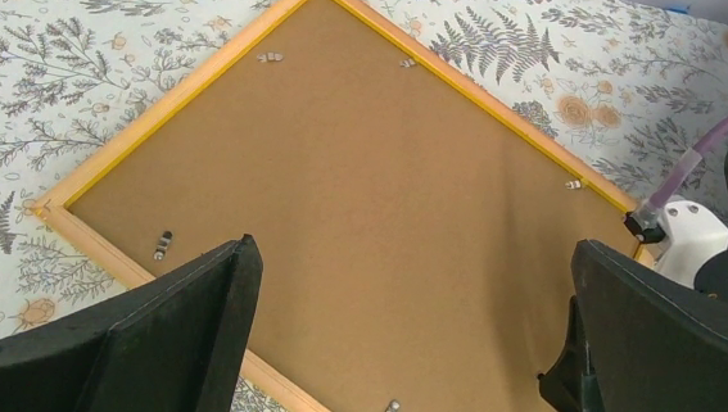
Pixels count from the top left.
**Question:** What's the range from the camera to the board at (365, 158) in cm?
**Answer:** about 49.9 cm

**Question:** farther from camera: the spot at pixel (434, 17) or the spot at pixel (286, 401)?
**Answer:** the spot at pixel (434, 17)

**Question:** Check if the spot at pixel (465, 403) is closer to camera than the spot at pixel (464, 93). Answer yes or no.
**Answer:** yes

